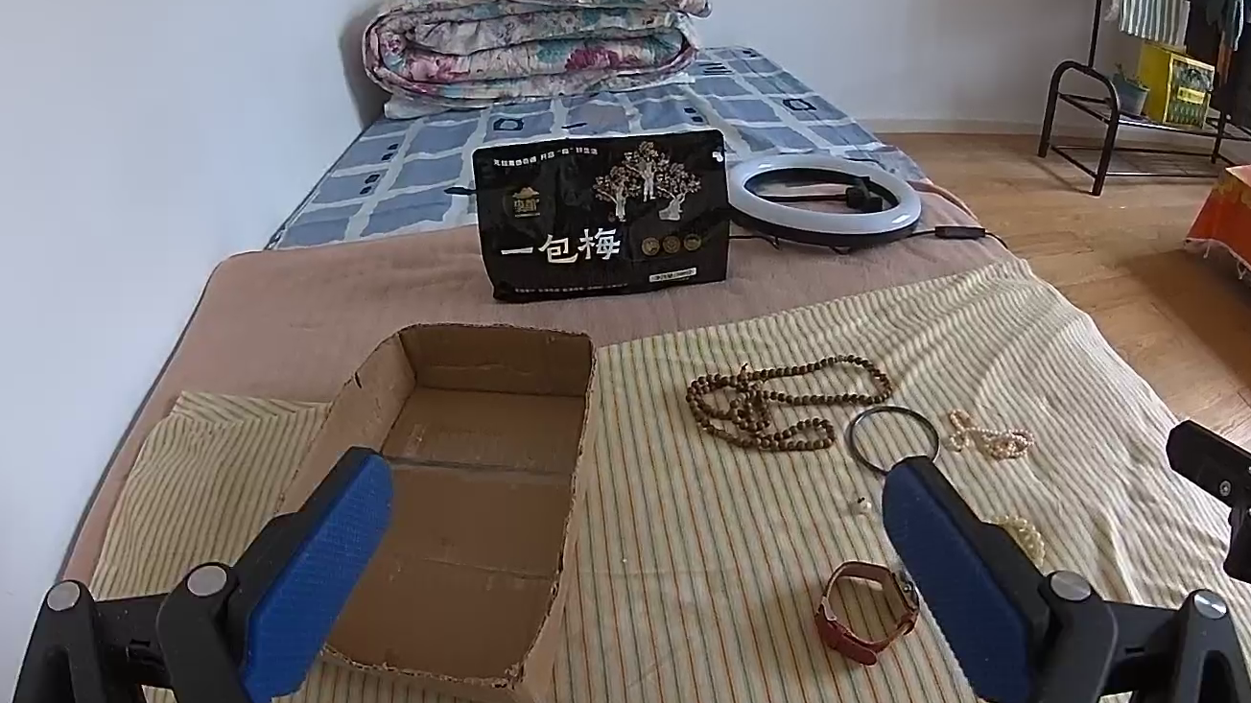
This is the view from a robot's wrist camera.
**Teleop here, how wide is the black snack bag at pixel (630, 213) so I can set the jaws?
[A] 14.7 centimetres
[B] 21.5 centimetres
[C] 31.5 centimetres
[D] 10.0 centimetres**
[A]

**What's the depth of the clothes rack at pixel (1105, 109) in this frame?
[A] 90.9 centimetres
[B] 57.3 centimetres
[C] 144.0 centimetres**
[C]

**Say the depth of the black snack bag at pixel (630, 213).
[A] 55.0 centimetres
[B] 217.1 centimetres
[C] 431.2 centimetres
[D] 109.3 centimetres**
[A]

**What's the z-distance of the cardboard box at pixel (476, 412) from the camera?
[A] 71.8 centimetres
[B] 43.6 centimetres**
[B]

